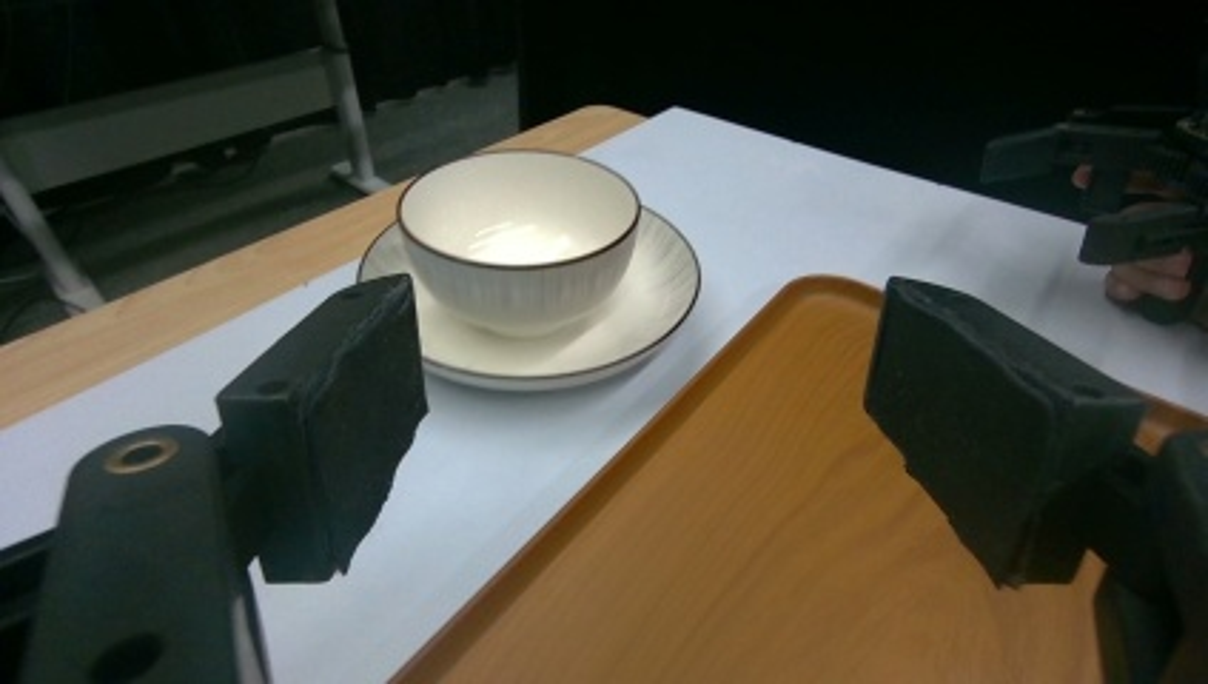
Q1. How wide should I open the fingers to get around the bowl? Tell me briefly.
A1. The breadth of the bowl is about 10.4 centimeters.

Q2. How far do you reckon the saucer at [605, 343] is from the bowl at [517, 218]? Tell me briefly.
A2. A string stretched from the saucer at [605, 343] to the bowl at [517, 218] would measure 9.2 centimeters.

